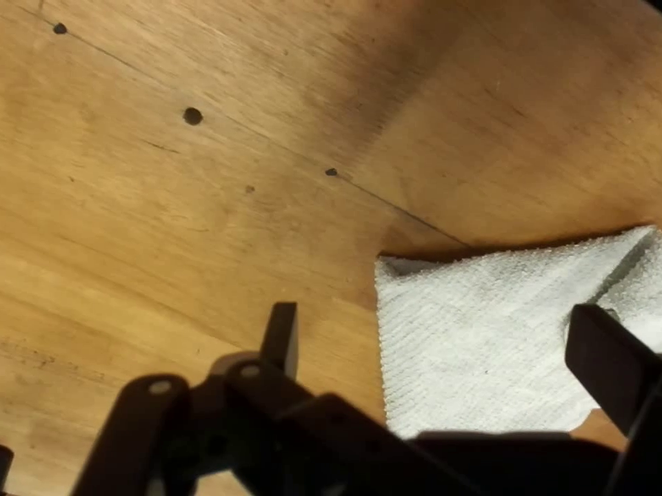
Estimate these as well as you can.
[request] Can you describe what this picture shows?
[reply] A dark robot gripper is held over a wooden surface with a white cloth lying on it.
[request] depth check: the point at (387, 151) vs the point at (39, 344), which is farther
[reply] the point at (39, 344)
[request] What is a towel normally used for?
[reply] It is used for drying or wiping things.
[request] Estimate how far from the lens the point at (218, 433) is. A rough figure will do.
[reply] approximately 11 cm
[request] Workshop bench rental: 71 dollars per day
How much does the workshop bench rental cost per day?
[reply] 71 dollars
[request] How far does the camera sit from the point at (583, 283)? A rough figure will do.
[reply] approximately 29 cm
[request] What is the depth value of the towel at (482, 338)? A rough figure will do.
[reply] approximately 32 cm
